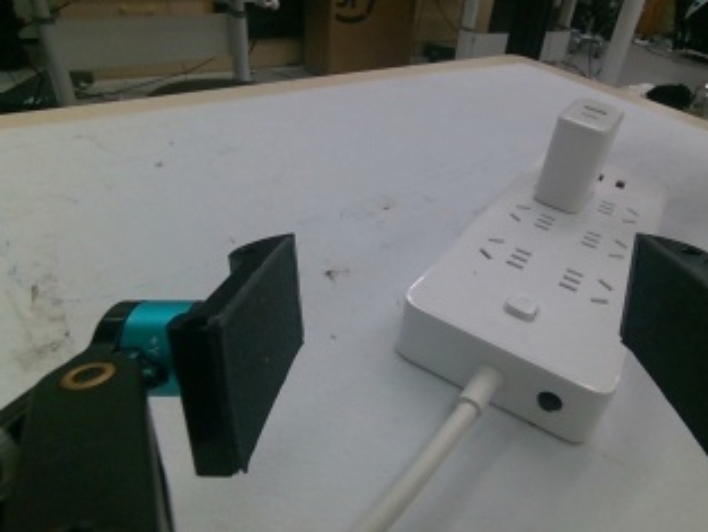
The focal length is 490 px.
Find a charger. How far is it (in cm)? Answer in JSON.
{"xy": [578, 156], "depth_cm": 25.7}
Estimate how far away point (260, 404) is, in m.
0.085
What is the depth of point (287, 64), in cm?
272.5
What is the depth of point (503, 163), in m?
0.391
